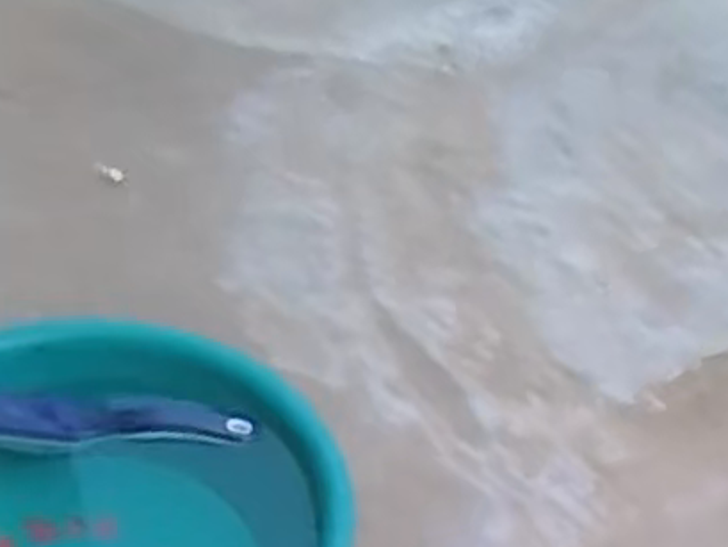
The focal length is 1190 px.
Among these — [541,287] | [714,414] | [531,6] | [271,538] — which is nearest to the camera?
[271,538]

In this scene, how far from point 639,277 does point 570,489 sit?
310mm

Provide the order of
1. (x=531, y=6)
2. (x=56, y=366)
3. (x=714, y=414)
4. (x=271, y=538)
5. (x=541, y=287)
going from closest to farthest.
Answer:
(x=271, y=538)
(x=56, y=366)
(x=714, y=414)
(x=541, y=287)
(x=531, y=6)

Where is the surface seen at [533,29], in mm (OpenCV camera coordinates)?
(225, -325, 1567)

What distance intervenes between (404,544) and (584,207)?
20.13 inches

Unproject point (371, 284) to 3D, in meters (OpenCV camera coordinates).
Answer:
(0.007, 0.010, 1.116)

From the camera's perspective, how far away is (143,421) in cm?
85.9

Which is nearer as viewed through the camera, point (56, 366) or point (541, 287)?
point (56, 366)

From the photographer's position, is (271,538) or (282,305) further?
(282,305)

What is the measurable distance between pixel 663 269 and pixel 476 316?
0.23 meters

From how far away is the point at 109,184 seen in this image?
1.27 metres

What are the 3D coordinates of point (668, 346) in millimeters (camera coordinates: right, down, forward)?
(288, 69, 1112)

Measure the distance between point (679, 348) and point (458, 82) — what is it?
19.43 inches

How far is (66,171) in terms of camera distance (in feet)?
4.10

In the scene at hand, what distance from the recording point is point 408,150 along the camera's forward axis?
1349 mm

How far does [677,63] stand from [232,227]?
697 mm

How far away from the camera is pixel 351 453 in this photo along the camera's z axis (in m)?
0.96

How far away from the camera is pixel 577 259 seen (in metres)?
1.21

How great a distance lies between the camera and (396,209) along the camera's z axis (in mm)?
1257

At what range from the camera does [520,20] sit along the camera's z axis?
62.04 inches

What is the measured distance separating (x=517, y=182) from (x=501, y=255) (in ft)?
0.41

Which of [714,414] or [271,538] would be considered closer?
[271,538]

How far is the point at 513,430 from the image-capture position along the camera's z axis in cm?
101.2
